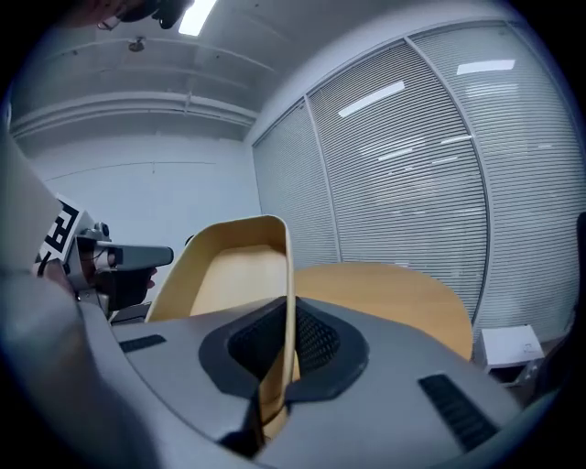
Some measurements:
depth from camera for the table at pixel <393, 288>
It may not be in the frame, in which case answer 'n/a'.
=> 0.507 m
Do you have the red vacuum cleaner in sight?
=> Nope
